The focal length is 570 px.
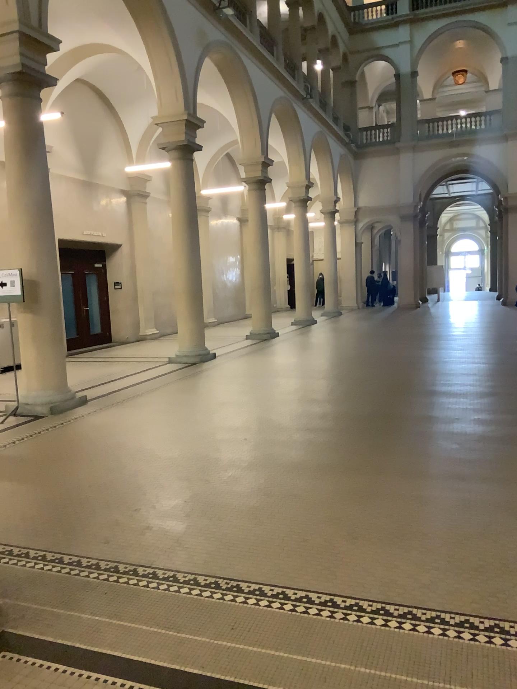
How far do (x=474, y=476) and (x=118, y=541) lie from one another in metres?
2.56

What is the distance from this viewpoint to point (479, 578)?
9.48ft

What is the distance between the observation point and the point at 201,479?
4.47 meters

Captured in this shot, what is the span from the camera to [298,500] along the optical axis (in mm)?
3990

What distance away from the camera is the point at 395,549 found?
324 centimetres

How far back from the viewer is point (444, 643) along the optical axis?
2410 millimetres

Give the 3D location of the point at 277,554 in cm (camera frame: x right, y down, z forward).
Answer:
(11, 123, 324)

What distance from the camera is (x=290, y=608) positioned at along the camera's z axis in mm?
2697

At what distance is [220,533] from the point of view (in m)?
3.54

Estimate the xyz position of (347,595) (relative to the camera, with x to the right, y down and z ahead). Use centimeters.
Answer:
(44, 126, 279)

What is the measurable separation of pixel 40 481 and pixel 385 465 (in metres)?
2.75

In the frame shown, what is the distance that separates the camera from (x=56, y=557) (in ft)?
10.8

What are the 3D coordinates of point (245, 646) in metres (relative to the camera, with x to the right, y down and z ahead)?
(-0.05, 1.32, 2.43)

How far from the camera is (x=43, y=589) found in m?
2.97
